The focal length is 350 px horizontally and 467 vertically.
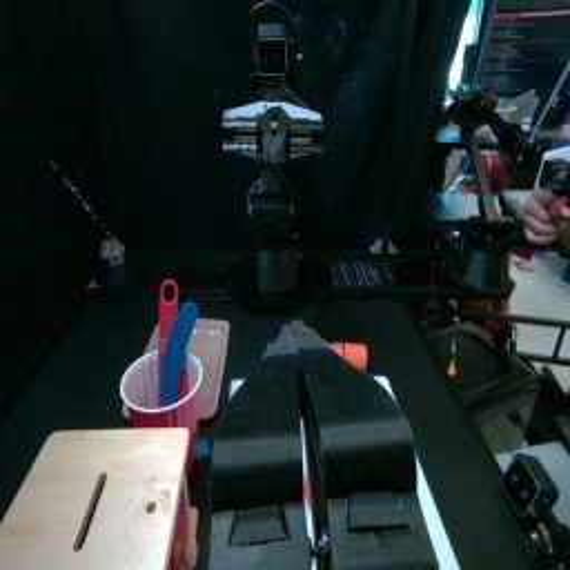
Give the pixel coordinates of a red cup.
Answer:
[159, 392]

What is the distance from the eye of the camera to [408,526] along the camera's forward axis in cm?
6.9

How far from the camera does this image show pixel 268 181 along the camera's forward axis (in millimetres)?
617

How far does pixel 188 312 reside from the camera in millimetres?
392

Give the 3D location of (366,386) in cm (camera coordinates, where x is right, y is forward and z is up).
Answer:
(2.1, 9.2, -1.9)

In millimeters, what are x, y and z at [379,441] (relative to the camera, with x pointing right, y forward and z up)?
(20, 74, -24)

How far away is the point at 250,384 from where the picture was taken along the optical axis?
0.098 m

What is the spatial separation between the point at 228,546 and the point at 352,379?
45 millimetres

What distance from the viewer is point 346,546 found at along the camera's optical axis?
6.9 centimetres

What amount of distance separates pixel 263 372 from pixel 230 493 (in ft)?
0.114

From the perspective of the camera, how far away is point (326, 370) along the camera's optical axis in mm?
102

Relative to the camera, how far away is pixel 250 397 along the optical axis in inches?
3.63

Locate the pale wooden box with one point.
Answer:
(99, 495)

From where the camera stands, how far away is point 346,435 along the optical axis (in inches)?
2.98
